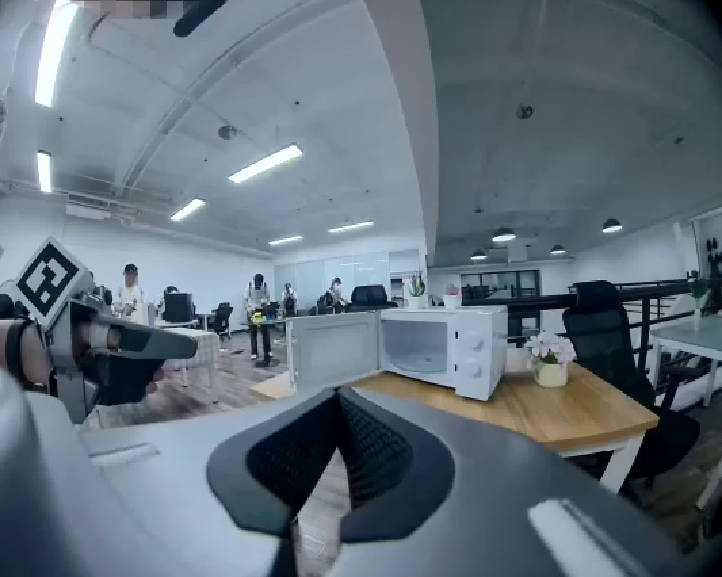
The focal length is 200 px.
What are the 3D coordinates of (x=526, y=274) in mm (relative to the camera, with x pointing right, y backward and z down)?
(5172, -5539, -442)

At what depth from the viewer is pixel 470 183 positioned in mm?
3361

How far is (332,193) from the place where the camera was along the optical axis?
4.249 metres

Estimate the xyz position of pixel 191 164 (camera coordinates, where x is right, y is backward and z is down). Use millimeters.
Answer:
(-2993, -2633, -2264)

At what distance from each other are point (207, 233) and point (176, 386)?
4.229 m

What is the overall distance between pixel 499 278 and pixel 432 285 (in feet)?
7.308

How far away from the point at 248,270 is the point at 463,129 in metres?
6.107

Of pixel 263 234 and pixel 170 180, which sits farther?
pixel 263 234

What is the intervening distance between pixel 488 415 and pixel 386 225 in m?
5.537

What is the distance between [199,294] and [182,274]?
0.720 m

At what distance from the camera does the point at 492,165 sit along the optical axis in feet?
9.220

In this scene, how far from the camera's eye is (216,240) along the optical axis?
185.56 inches

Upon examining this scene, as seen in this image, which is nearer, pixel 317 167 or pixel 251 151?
pixel 251 151

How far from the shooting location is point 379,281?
17.485ft

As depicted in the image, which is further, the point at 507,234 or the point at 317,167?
the point at 507,234

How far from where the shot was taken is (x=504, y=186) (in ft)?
10.789

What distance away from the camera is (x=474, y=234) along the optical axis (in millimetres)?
5537

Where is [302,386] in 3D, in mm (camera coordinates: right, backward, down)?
(-183, -601, 316)

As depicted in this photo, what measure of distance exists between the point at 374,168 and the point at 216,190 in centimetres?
334.3

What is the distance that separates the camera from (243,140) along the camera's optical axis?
8.091 feet

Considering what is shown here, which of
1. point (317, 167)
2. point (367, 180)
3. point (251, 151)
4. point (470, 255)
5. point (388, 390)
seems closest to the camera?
point (388, 390)

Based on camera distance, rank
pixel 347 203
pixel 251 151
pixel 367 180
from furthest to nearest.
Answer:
pixel 347 203
pixel 367 180
pixel 251 151

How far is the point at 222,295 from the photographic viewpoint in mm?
4992
